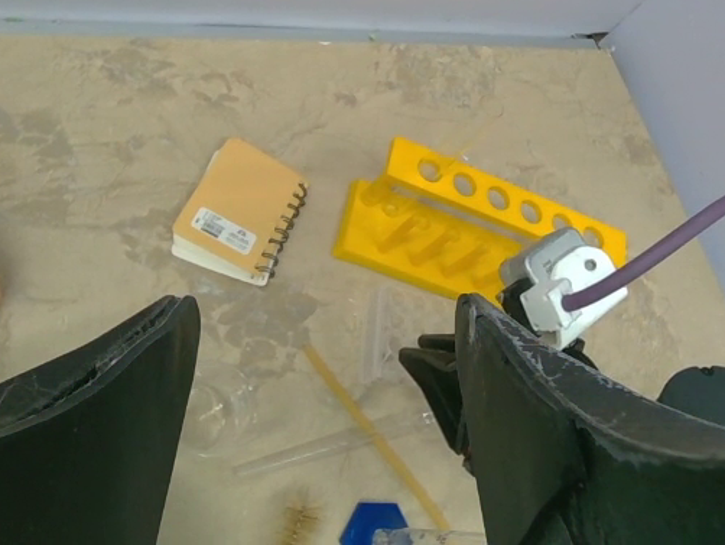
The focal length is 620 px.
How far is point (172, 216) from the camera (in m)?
0.498
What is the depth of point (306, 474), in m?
0.454
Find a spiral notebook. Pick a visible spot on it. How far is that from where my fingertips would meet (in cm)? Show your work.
Where the fingertips would meet: pixel (324, 309), depth: about 14.8 cm
Spiral notebook: pixel (239, 213), depth: about 50.6 cm
Forward = object depth - fingertip depth = 50.6 - 14.8 = 35.8 cm
Right of the fingertips: about -8.8 cm
Down from the fingertips: about -1.7 cm
Distance = sqrt(forward^2 + right^2 + down^2) = sqrt(35.8^2 + (-8.8)^2 + (-1.7)^2) = 36.9 cm
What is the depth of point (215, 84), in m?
0.566
